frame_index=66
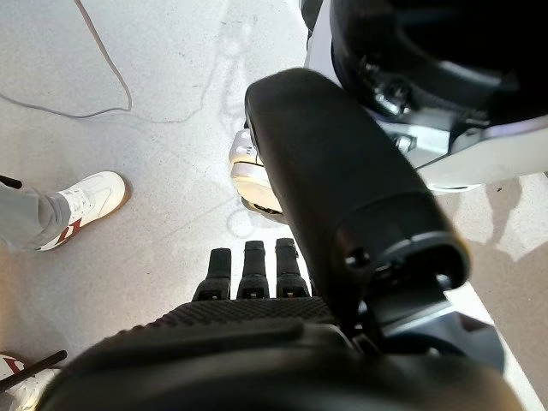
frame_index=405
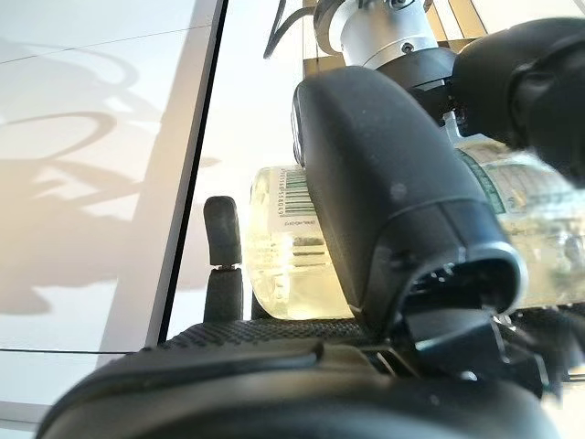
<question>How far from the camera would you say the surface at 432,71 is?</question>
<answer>0.15 meters</answer>
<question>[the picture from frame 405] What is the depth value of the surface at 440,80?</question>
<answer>0.14 meters</answer>
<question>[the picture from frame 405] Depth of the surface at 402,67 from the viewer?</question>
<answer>0.15 meters</answer>
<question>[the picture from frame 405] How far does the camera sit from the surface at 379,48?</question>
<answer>0.16 meters</answer>
